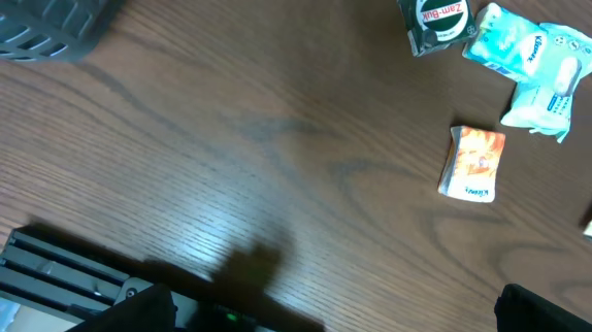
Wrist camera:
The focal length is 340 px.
Measured along the approach axis, the fingertips are short of the dark green Zam-Buk box at pixel [438, 19] by 29.7cm.
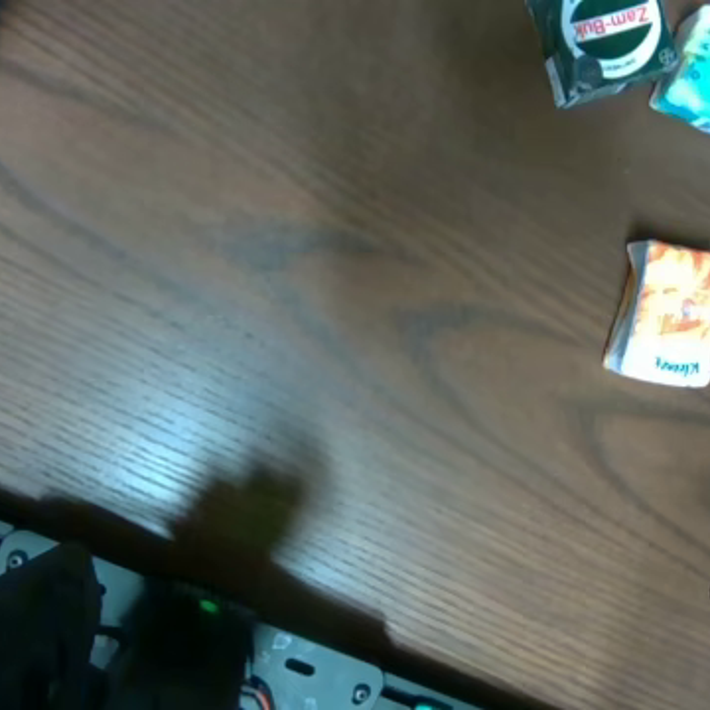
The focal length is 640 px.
Measured along the approach axis, the fingertips are short of the crinkled packet at pixel [679, 277] by 24.7cm.
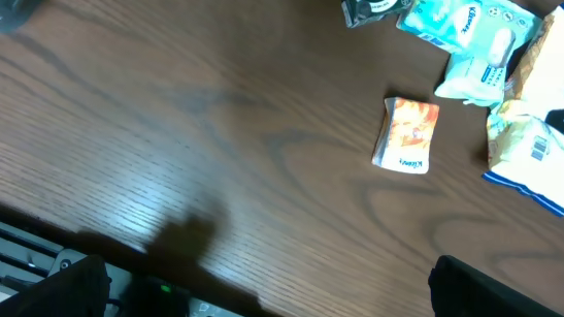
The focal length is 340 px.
Measured along the approach axis, the fingertips are short of the printed barcode at pixel [539, 147] by 25.3cm.
